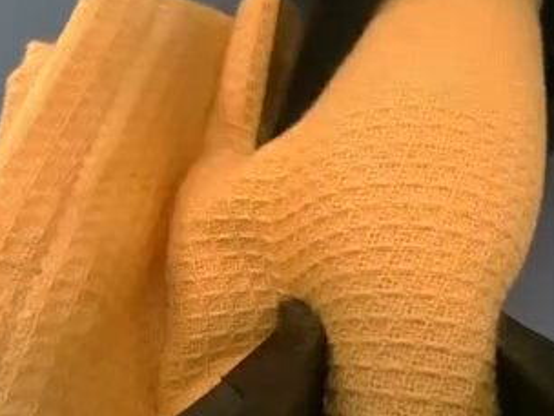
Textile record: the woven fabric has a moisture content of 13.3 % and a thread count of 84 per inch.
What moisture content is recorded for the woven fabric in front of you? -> 13.3 %
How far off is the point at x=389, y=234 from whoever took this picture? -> ~3 inches
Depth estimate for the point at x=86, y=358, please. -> ~4 inches
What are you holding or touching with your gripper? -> My gripper is touching the textured yellow-orange fabric, which is bunched up between its dark fingers.
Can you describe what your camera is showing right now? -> Yellow-orange fabric with a waffle-like woven texture fills most of the view, bunched on the right and lying in folds on the left. My dark gripper fingers reach in from the bottom and press into the fabric. Behind it are a grey surface and a dark area.
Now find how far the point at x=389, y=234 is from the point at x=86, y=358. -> ~2 inches
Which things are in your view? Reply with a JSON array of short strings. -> ["yellow-orange textured fabric", "dark gripper fingers", "grey background surface"]
